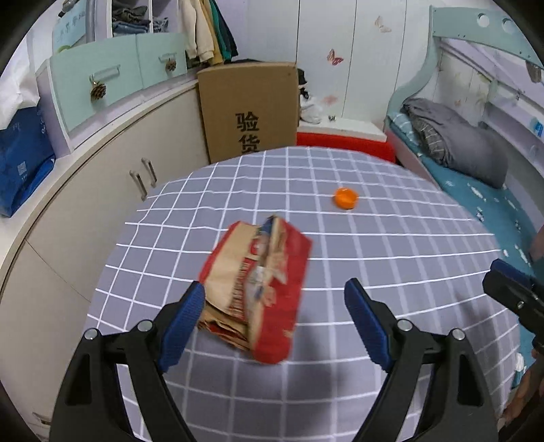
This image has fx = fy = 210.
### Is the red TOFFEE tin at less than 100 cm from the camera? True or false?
Not in the image.

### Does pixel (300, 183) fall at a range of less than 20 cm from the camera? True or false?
False.

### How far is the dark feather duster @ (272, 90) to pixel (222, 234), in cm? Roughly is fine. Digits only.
Not in this picture.

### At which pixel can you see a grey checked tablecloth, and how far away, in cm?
(390, 245), 21 cm

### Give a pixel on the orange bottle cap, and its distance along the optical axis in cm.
(346, 197), 25 cm

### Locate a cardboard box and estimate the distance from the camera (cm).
(248, 108), 83 cm

